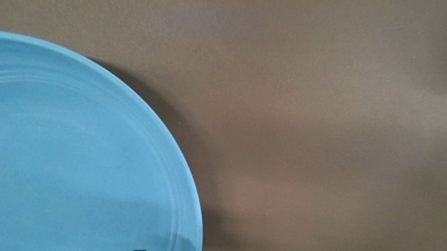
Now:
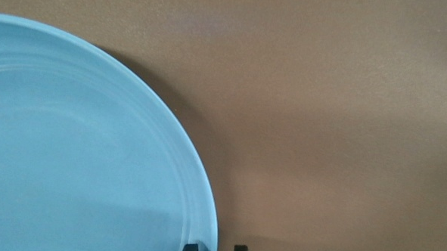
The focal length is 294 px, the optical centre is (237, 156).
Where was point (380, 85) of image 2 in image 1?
[363, 104]
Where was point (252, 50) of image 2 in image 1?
[247, 70]
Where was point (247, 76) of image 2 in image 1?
[243, 93]
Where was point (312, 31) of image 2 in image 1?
[303, 54]
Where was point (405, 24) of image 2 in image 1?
[385, 50]
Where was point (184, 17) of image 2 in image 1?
[186, 38]
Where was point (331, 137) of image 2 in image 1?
[319, 150]
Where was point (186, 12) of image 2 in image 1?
[188, 34]
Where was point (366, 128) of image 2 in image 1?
[351, 142]
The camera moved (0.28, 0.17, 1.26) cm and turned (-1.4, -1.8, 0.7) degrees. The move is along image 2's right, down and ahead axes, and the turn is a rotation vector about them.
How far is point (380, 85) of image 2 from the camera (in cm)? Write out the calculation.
Match in image 1: (363, 104)
Lens distortion: small
Corrected for the turn = (363, 104) rotated by (1.4, 1.8, -0.7) degrees = (374, 94)
Disparity in y = 94 - 85 = 9 px, too small to triangulate
Depth ≈ 15.1 cm
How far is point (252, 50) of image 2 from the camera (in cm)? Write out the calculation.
Match in image 1: (247, 70)
Lens distortion: small
Corrected for the turn = (247, 70) rotated by (1.4, 1.8, -0.7) degrees = (255, 62)
Disparity in y = 62 - 50 = 12 px
Pixels from centre = 62 - 156 = -94 px
Depth = (focal length * move down - pixels from centre * move ahead) / disparity = (294 * 0.17 - (-94) * 1.26) / 12 = (49.98 - (-118.44)) / 12 = 168.42 / 12 = 14.0 cm
